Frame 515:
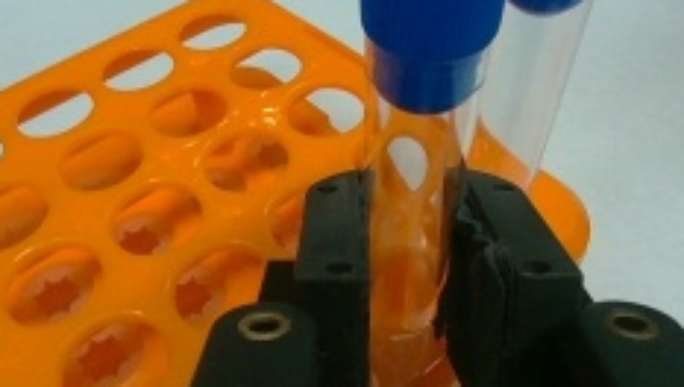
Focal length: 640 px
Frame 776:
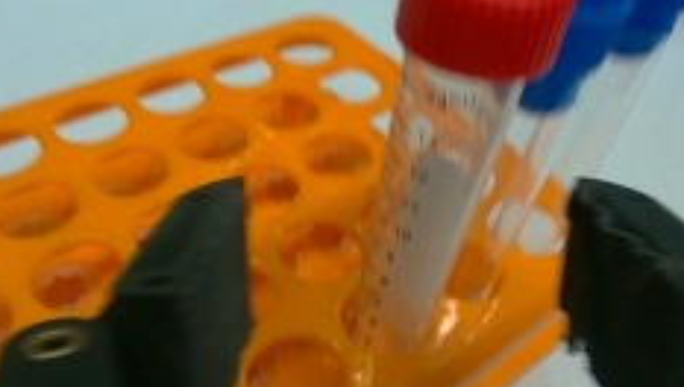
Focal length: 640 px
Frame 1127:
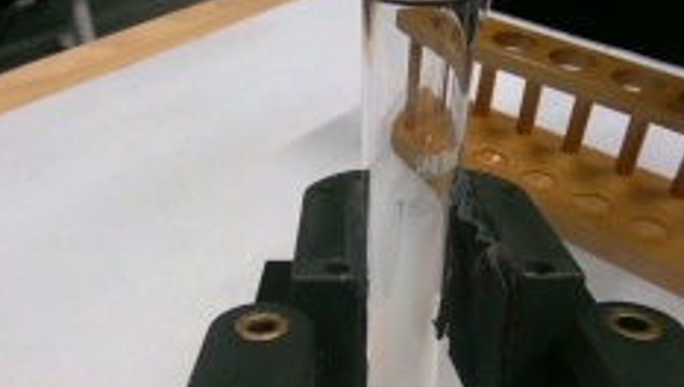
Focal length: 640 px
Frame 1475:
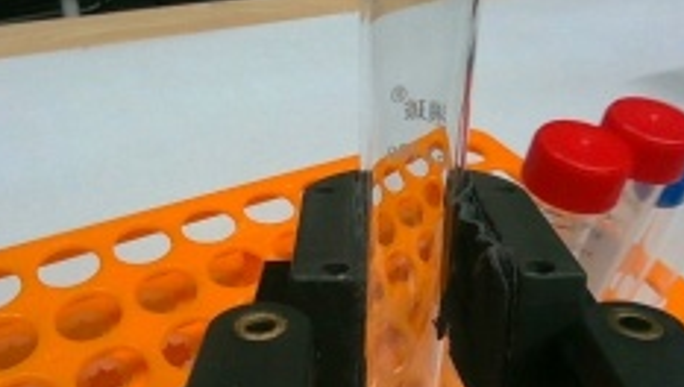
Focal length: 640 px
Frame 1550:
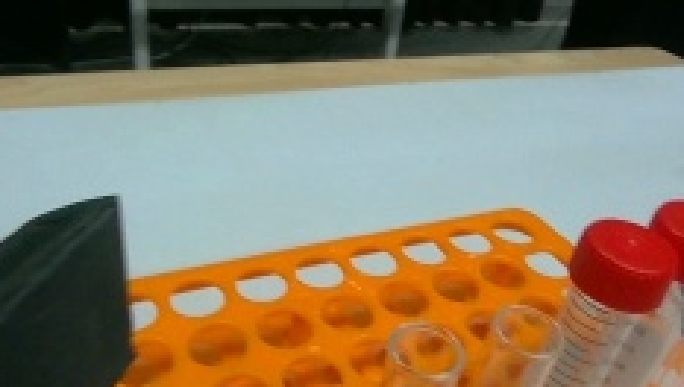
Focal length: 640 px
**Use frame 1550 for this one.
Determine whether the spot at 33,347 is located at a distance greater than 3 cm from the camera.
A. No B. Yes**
B

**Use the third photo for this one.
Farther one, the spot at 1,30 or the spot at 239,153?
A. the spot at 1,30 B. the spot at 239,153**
A

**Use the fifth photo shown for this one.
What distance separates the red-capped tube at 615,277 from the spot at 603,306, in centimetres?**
0.9 cm

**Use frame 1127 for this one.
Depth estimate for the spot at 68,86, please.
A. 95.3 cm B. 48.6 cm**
B

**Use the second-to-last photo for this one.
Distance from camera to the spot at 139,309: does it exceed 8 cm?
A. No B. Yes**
B

